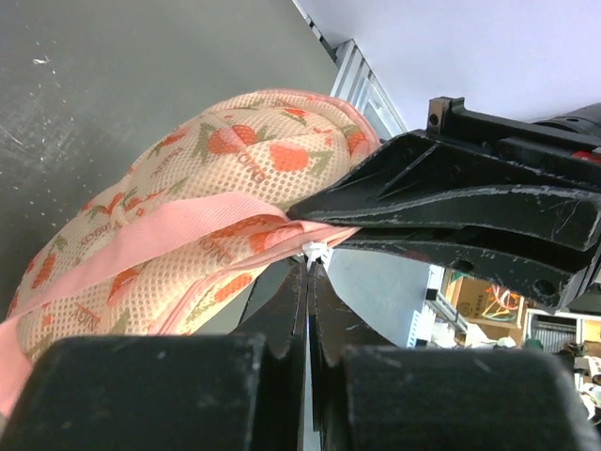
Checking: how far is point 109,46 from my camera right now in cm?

34.7

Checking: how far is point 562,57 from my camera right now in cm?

58.5

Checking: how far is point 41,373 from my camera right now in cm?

3.3

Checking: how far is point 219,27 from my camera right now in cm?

44.4

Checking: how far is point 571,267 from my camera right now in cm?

14.4

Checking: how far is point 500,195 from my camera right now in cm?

14.4

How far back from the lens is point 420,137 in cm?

18.6

